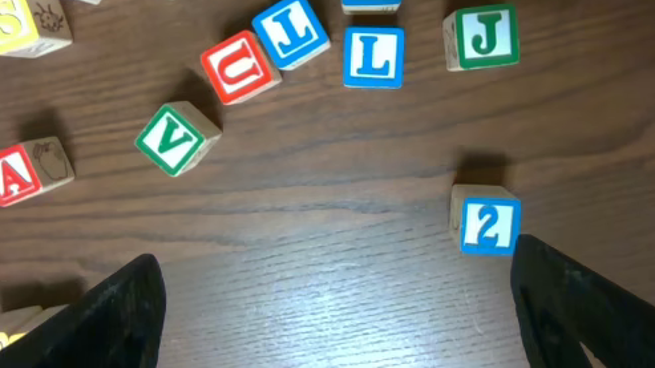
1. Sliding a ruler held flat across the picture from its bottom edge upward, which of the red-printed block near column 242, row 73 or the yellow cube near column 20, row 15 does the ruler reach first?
the red-printed block
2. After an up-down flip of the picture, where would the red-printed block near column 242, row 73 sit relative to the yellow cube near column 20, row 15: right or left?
right
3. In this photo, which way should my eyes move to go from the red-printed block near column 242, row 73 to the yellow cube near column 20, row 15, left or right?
left
